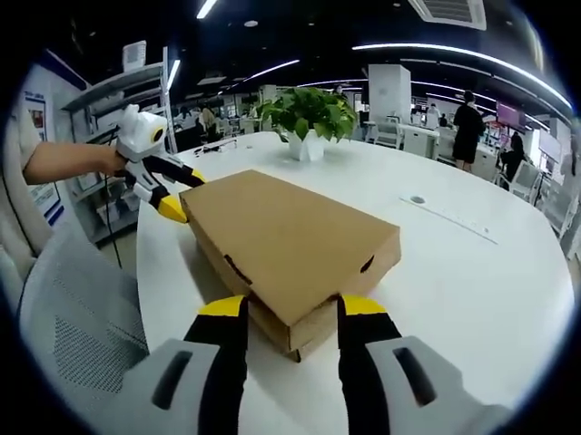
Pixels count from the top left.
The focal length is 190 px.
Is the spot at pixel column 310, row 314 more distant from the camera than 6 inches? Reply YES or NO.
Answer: NO
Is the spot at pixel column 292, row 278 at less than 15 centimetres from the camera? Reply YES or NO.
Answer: YES
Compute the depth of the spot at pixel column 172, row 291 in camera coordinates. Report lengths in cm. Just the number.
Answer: 22.8
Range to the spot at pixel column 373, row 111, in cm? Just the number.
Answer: 454.0
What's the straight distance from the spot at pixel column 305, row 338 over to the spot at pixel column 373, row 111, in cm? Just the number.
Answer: 587.2
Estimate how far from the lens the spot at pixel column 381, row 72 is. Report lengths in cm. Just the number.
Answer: 380.4
